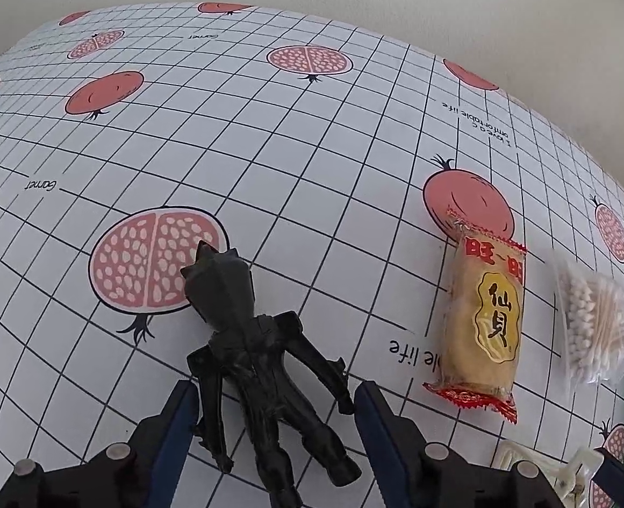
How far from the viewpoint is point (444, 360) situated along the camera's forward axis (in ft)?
0.40

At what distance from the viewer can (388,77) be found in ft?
0.82

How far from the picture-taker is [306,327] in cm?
13.8

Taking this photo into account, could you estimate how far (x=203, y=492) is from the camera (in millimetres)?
98

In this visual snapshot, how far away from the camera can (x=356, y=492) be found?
0.11 meters

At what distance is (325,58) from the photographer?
0.25 meters

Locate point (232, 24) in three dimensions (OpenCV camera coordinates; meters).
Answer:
(-0.073, -0.247, 0.281)

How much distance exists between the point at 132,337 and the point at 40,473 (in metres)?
0.08

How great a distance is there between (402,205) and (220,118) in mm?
125

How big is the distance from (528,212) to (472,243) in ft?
0.33

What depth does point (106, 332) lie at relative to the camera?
0.12m

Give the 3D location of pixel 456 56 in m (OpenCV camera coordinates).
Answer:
(0.170, -0.232, 0.307)

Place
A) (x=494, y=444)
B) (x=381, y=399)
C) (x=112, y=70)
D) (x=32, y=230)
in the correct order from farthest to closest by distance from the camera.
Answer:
(x=112, y=70) → (x=32, y=230) → (x=494, y=444) → (x=381, y=399)

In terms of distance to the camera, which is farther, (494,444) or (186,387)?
(494,444)

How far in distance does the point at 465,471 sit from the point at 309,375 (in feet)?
0.26

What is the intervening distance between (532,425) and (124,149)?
0.934ft

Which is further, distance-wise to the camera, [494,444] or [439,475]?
[494,444]

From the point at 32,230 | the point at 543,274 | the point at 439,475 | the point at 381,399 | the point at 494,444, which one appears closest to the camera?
the point at 439,475

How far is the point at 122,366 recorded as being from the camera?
0.386 feet

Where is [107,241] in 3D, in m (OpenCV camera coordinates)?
(-0.103, -0.010, 0.145)

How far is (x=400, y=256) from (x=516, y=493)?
122 millimetres

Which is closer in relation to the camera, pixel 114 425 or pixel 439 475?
pixel 439 475

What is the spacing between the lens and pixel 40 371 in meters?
0.11
